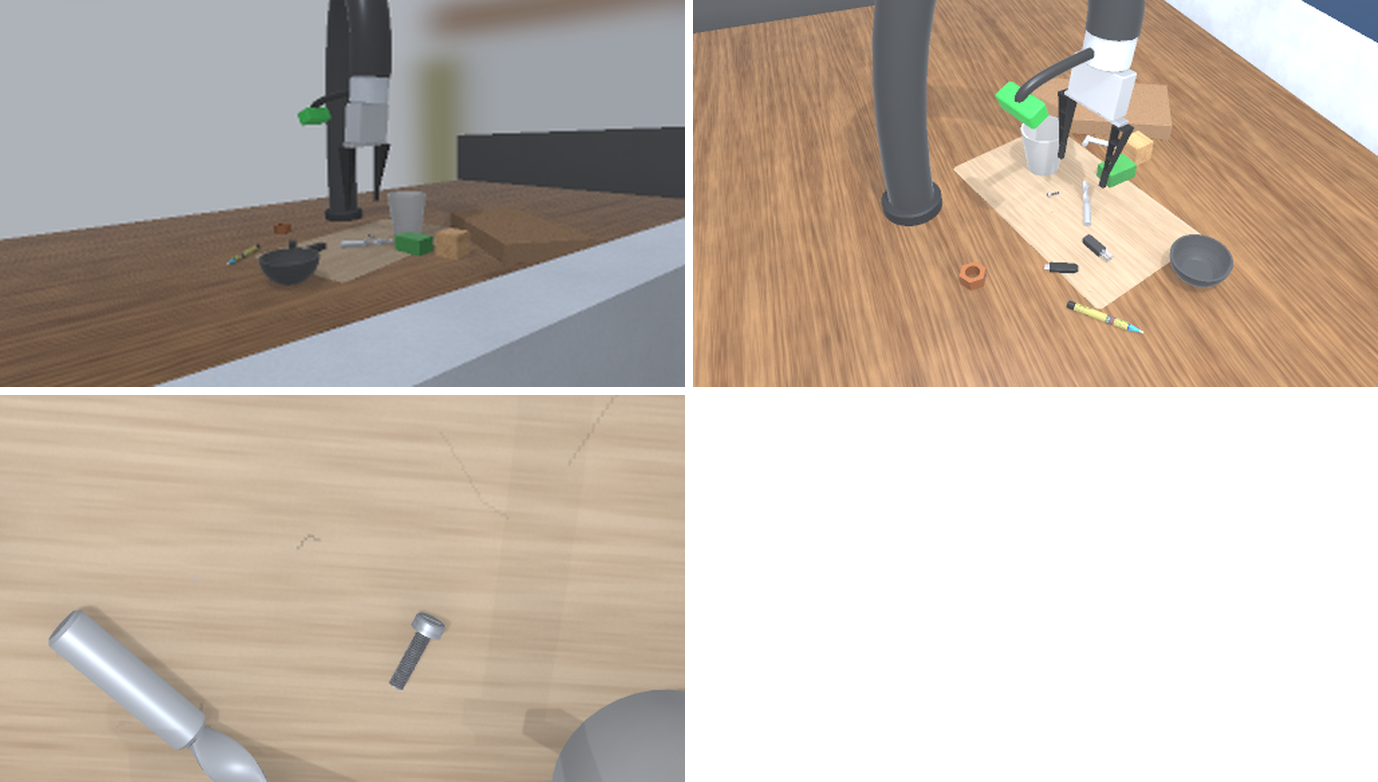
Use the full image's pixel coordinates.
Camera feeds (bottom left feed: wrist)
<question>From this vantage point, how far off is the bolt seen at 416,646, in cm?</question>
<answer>23 centimetres</answer>
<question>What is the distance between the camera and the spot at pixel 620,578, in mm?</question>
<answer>236 millimetres</answer>
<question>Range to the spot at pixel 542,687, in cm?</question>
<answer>24 centimetres</answer>
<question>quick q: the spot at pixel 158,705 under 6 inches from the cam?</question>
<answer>nope</answer>
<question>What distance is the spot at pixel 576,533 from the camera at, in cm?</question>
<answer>23 centimetres</answer>
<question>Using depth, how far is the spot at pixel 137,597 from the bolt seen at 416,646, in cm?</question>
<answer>7 centimetres</answer>
